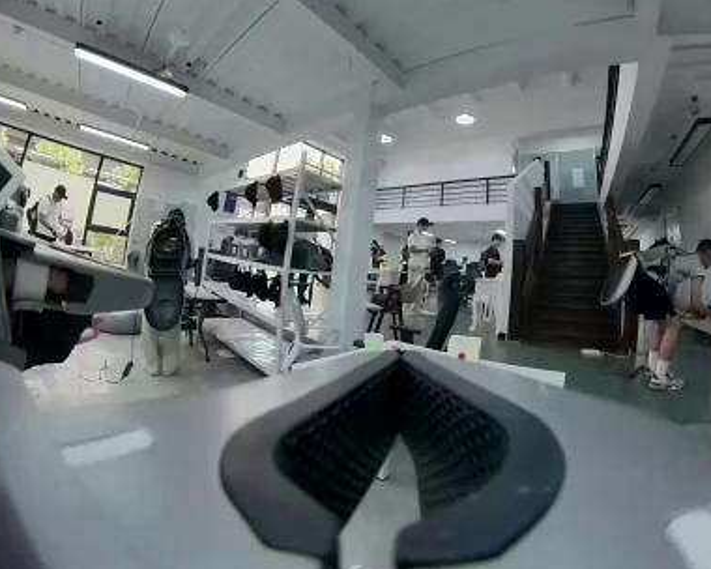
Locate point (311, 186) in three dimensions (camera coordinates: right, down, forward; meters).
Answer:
(-0.437, -0.911, 2.569)

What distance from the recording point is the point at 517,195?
318.1 cm

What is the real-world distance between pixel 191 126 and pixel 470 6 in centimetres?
417.8

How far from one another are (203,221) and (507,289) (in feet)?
16.466

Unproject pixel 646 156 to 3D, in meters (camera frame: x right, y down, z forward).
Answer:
(3.649, -1.401, 2.148)

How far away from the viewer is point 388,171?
5.674 metres

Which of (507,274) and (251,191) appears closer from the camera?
(251,191)

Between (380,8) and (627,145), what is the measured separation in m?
2.946

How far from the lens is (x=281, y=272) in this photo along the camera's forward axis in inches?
87.28

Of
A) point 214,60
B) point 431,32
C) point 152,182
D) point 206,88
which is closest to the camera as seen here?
point 431,32

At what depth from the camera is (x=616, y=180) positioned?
2865 millimetres

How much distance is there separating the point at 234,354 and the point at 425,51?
334.9cm

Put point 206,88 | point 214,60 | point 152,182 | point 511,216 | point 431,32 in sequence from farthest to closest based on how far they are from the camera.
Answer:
point 152,182, point 511,216, point 206,88, point 214,60, point 431,32

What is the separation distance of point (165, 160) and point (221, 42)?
11.851ft

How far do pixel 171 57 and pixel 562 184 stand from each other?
6.622 meters

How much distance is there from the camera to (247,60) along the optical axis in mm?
2089

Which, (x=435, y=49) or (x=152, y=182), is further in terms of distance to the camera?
(x=152, y=182)

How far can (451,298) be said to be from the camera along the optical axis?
152.1cm

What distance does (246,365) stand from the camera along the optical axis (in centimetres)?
274.2

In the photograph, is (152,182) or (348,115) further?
(152,182)

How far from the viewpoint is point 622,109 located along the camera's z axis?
1.620 m

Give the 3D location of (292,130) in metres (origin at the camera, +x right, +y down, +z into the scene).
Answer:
(-0.841, -1.864, 3.153)

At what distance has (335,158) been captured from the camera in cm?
432.1
